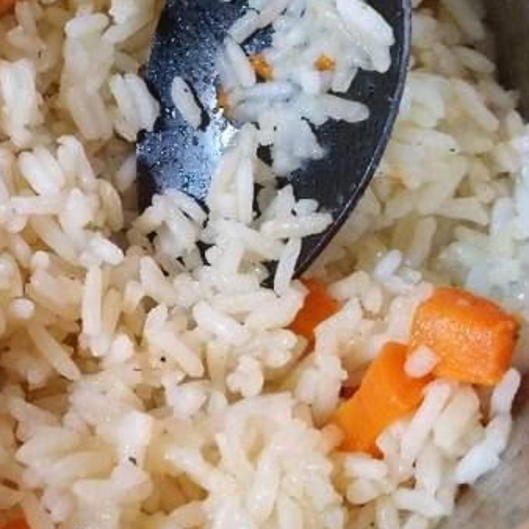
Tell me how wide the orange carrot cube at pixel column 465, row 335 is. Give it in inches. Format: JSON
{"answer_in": 0.6}
